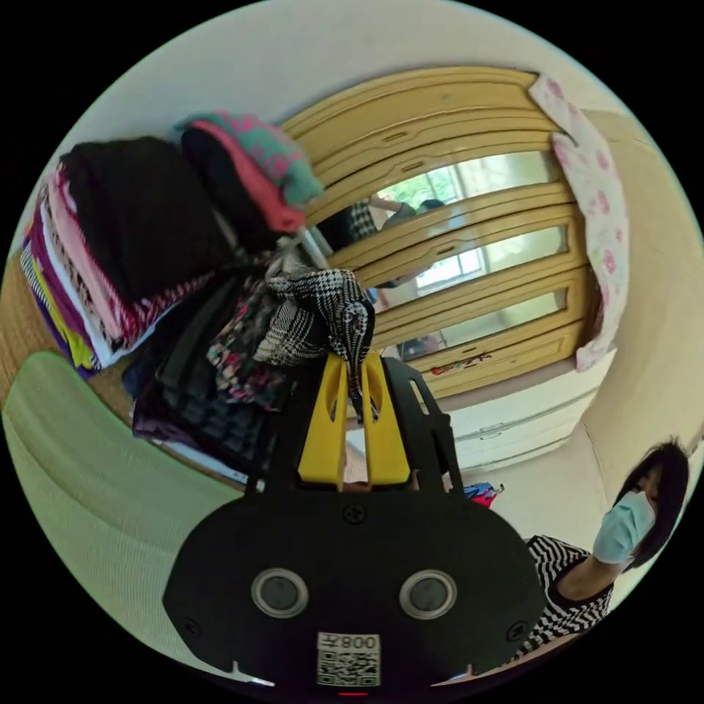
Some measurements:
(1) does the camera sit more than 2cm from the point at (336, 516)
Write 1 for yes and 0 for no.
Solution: 1
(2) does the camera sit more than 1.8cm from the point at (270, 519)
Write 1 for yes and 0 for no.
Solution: 1
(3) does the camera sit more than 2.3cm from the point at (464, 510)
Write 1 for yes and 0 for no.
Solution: 1
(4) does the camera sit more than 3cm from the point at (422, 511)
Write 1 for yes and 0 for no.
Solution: 1
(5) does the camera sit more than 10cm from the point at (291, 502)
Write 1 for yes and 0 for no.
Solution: 0
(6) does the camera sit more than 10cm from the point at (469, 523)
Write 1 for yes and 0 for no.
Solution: 0
